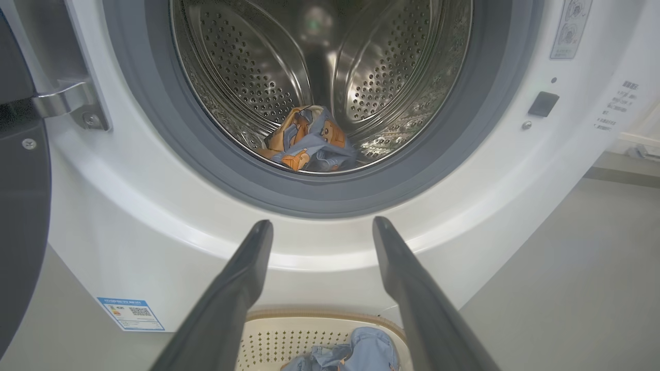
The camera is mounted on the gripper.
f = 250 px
The difference in camera distance, the steel drum @ 247,77 minus point 61,243, is 30.7 centimeters.
As the crow flies, point 185,151 to the steel drum @ 247,77 is 39.0 centimeters.
Checking point 185,151 against point 425,305, the one with less depth is point 425,305.
The additional distance from the camera to point 235,114, beyond point 350,263, is 25.9 centimeters.
From the lens, point 63,18 is about 16.0 centimeters away.
The actual distance between point 313,266 and point 350,263 is close to 4.8 centimeters.
